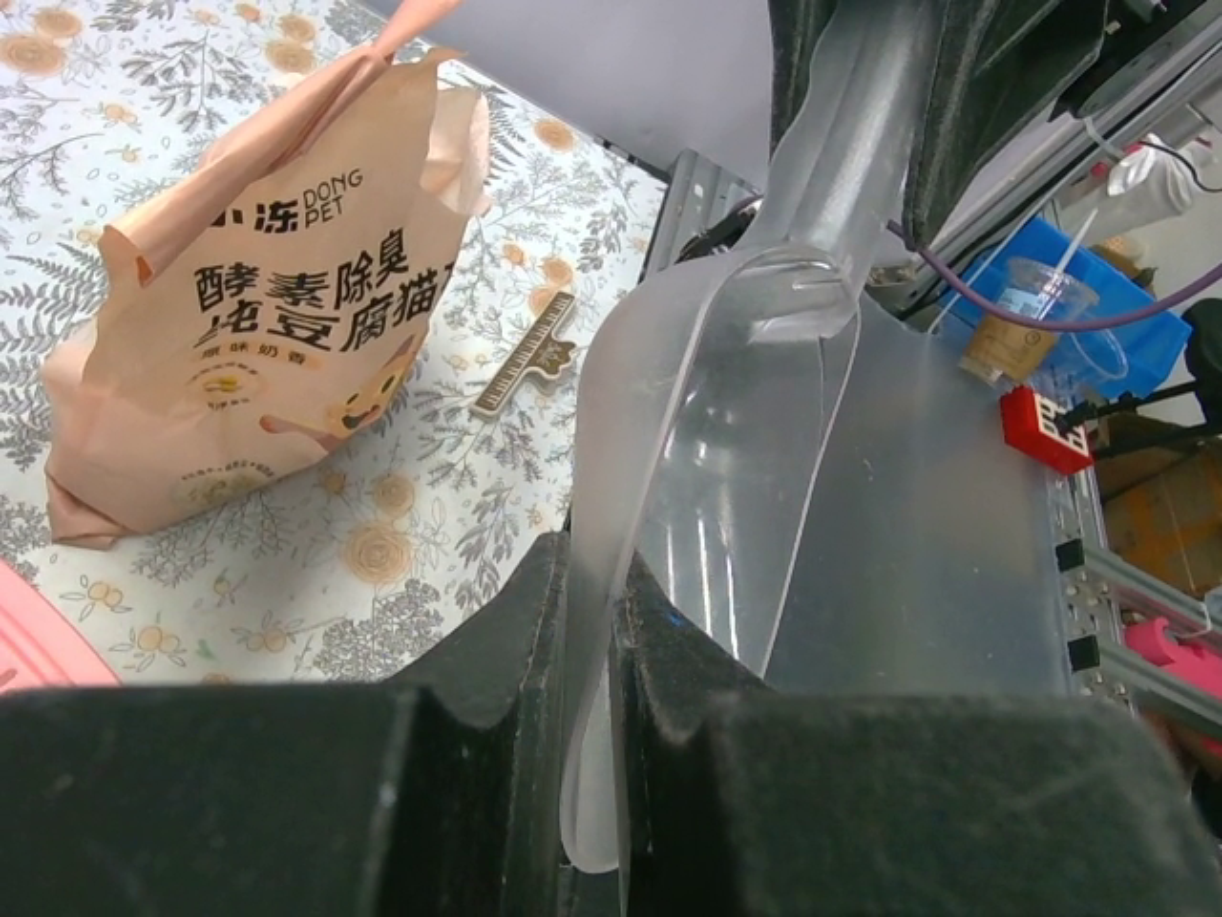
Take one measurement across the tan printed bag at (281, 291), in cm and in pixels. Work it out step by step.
Real span ≈ 28.2 cm
Opposite edges: (47, 467), (487, 138)
Span in pixels = sqrt((487 - 47)^2 + (467 - 138)^2) = 549 px
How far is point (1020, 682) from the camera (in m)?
0.652
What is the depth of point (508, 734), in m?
0.064
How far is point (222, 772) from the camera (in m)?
0.031
